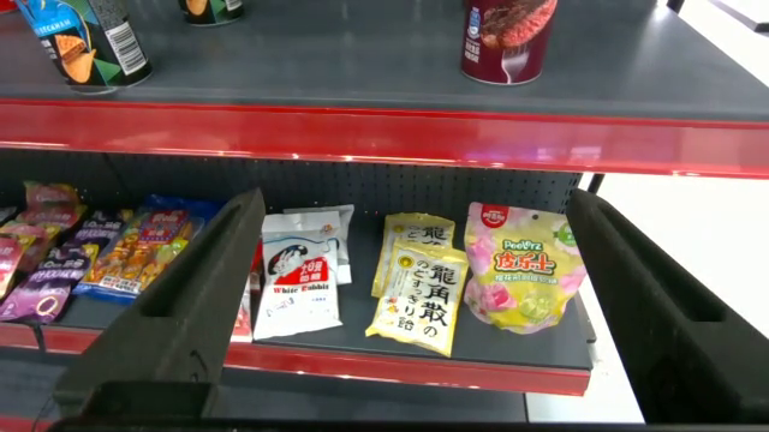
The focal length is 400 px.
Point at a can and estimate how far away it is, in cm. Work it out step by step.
Pixel: (508, 25)
Endpoints: (465, 36), (547, 44)
Size in the image = sqrt((547 - 465)^2 + (44 - 36)^2) = 82 px
True size ≈ 6.0 cm
Depth = focal length * true size / size in the image = 400 * 6.0 / 82 = 29.3 cm
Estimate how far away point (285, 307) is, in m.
0.63
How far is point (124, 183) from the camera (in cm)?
80.7
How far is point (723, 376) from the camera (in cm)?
6.7
